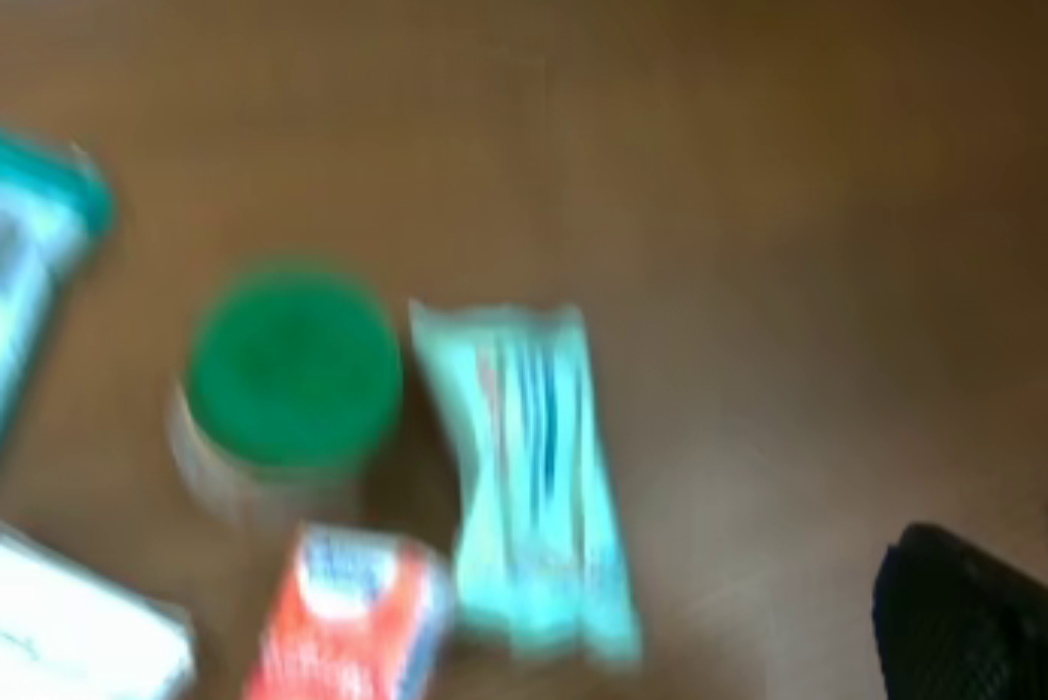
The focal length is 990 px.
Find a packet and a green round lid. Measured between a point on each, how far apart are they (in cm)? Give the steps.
Packet: at (504, 356), depth ≈ 37.1 cm
Green round lid: at (295, 383), depth ≈ 29.9 cm
Gap in the image plane ≈ 7.2 cm
Depth gap = 37.1 − 29.9 = 7.2 cm
Distance = √(gap in the image plane² + depth gap²) = √(7.2² + 7.2²) = 10.2 cm
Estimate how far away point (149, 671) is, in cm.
31.4
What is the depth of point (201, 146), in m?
0.424
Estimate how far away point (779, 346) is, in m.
0.455
